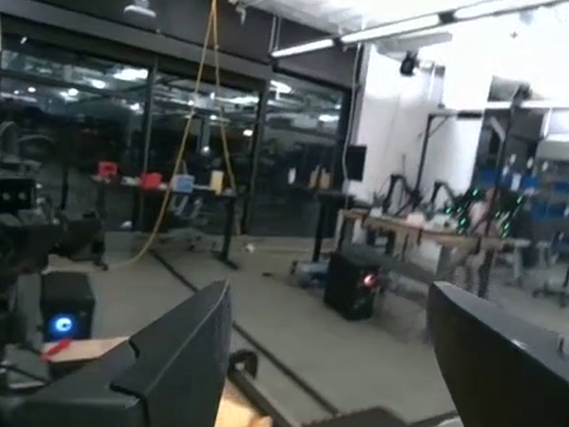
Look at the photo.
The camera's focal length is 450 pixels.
Which of these two is further from the camera: pixel <294, 59>, pixel <29, 103>?
=> Pixel <294, 59>
Pixel <106, 17> — depth?
=> 449 cm
What depth does the camera see pixel <138, 83> at?
=> 470 cm
am i right that pixel <314, 149> is further from camera than pixel <442, 223>
=> Yep
